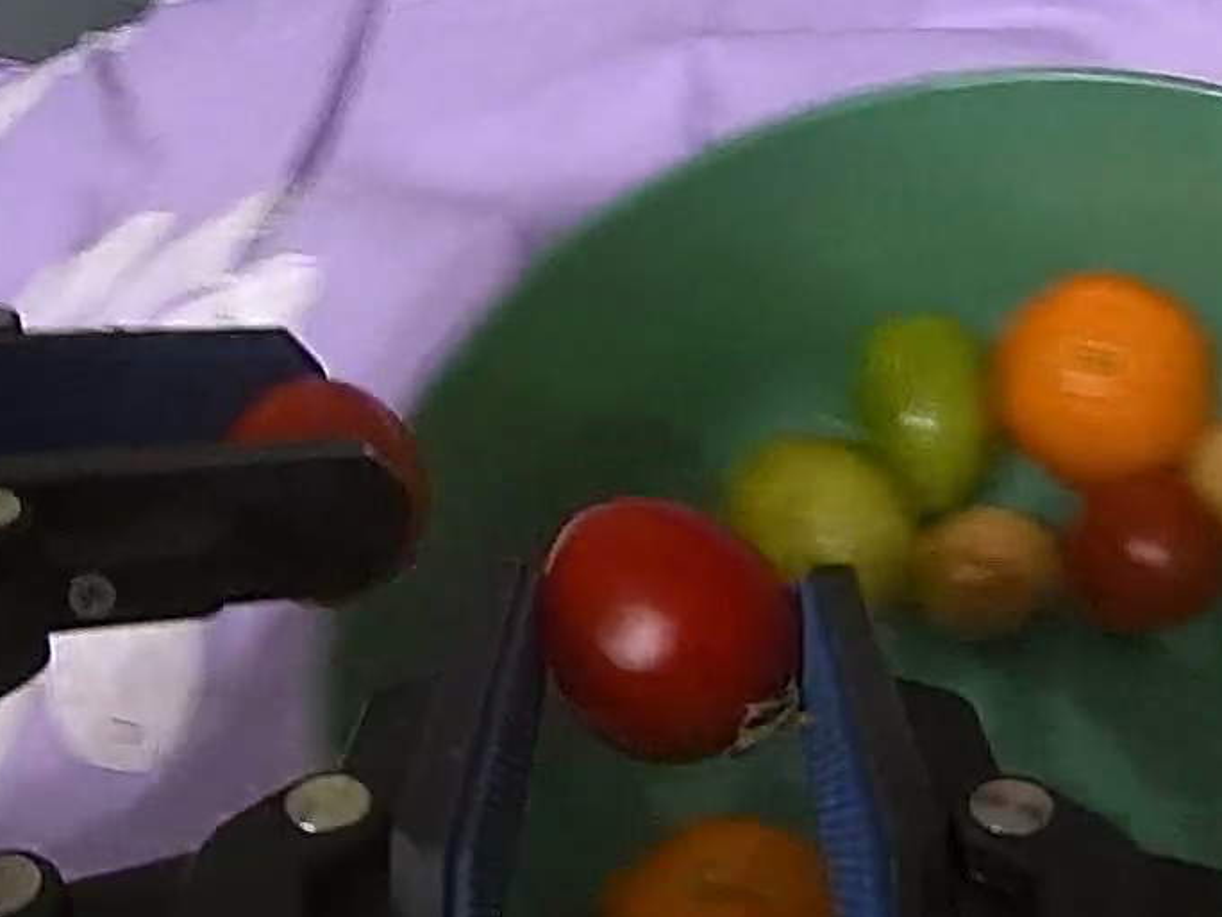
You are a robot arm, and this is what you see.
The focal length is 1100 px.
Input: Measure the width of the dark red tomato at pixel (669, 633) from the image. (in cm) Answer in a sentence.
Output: The real-world width of the dark red tomato at pixel (669, 633) is close to 2.8 cm.
